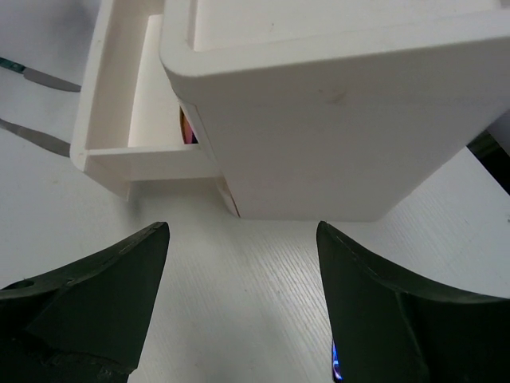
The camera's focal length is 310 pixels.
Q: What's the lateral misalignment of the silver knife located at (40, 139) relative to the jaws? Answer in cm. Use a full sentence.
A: The lateral offset of the silver knife located at (40, 139) from the gripper fingertips is 30.2 cm left.
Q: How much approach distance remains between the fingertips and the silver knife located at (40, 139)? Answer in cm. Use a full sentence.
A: Ignoring sideways offset, the silver knife located at (40, 139) is ahead of the fingertips along the approach axis by 25.7 cm.
